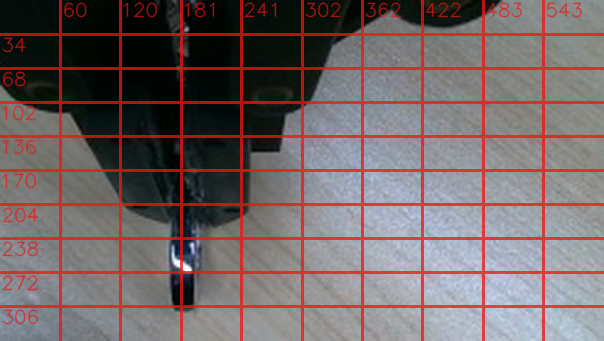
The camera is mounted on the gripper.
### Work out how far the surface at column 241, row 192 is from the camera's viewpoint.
roughly 0.087 metres

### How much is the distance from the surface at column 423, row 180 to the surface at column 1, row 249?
roughly 0.088 metres

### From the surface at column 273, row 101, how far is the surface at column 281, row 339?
roughly 0.051 metres

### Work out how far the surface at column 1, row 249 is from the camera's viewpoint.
roughly 0.101 metres

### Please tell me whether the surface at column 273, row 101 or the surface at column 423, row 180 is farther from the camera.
the surface at column 423, row 180

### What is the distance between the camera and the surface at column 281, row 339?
roughly 0.104 metres

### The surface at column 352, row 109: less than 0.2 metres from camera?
yes

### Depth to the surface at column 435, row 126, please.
roughly 0.118 metres

